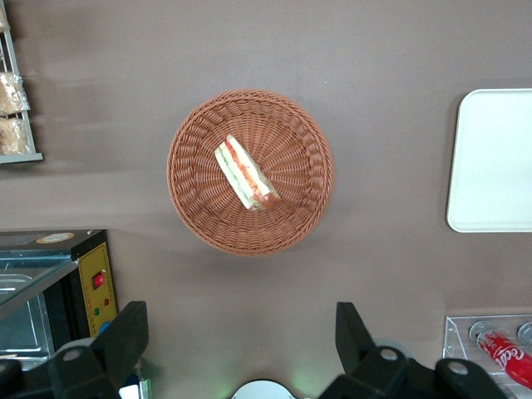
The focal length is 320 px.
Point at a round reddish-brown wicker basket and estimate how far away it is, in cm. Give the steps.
Location: (191, 208)
Edge pixels: (167, 172), (333, 172)
Size in the image = 333 - 167 = 166 px
True size ≈ 29.1 cm
Depth = focal length * true size / size in the image = 320 * 29.1 / 166 = 56.1 cm
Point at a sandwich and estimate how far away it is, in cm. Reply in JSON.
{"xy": [246, 173], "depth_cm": 52.1}
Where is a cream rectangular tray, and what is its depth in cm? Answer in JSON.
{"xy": [495, 158], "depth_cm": 59.7}
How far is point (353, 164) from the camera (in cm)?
60.9
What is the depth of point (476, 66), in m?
0.566
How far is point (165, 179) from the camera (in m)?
0.625
